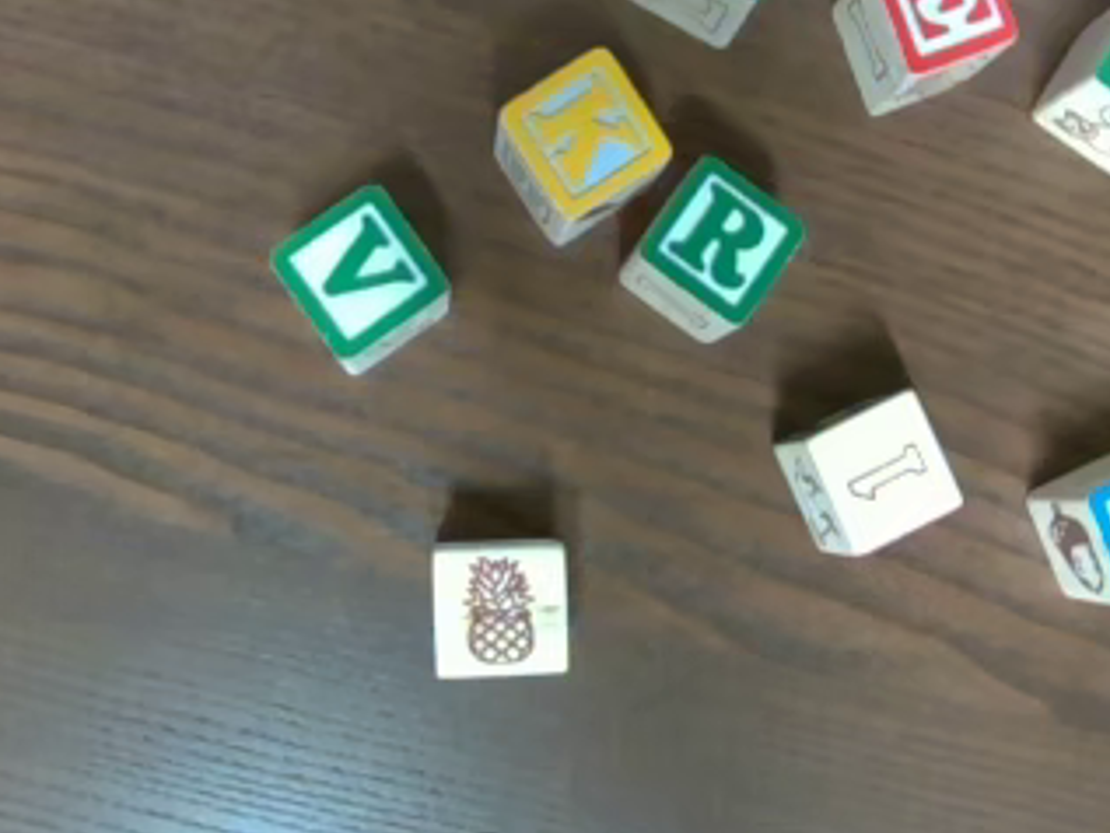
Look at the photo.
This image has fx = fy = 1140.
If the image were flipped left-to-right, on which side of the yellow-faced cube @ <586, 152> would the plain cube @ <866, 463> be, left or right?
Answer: Left.
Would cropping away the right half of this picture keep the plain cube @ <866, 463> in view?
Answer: No.
